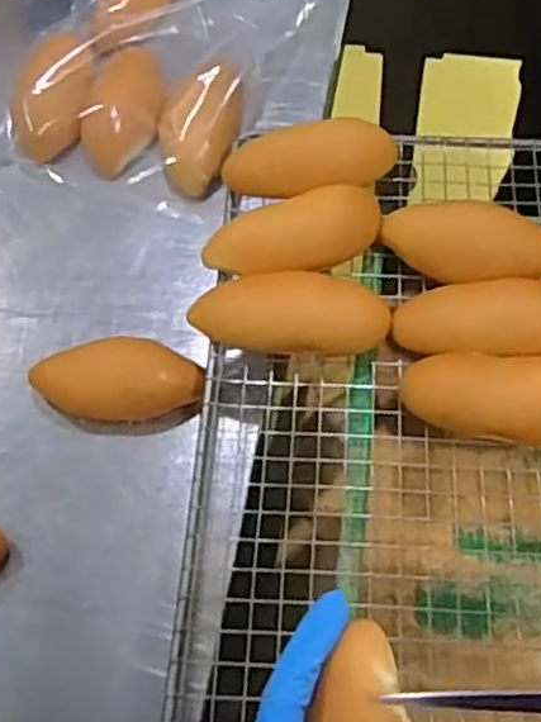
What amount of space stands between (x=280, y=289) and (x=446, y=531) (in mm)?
222

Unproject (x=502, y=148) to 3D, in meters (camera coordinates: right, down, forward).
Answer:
(0.197, -0.181, 0.668)

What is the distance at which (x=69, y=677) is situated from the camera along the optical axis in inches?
22.67

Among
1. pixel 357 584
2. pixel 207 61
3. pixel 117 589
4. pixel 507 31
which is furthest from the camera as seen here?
pixel 507 31

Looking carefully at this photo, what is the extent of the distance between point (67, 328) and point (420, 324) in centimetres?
30.5

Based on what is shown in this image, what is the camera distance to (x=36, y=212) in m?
0.746

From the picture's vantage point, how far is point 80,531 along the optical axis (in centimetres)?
61.8

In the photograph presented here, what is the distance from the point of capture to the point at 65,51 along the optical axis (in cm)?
78.0

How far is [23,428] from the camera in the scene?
0.655 meters

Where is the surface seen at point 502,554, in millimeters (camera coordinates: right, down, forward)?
(174, 144, 605)

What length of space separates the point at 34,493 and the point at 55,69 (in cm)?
40.3

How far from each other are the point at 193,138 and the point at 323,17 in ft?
0.727

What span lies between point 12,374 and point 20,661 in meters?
0.225

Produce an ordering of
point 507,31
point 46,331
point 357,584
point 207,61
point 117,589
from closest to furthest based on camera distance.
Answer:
1. point 357,584
2. point 117,589
3. point 46,331
4. point 207,61
5. point 507,31

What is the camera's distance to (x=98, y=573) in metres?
0.602

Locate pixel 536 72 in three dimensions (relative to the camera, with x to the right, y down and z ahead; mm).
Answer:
(325, -352, 951)

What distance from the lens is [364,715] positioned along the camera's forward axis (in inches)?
13.47

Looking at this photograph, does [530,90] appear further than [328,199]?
Yes

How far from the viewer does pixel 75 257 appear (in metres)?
0.727

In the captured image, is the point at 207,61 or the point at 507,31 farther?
the point at 507,31

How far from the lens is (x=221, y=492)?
2.025 ft

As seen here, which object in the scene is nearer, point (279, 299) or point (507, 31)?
point (279, 299)

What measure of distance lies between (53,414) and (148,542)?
0.132 meters
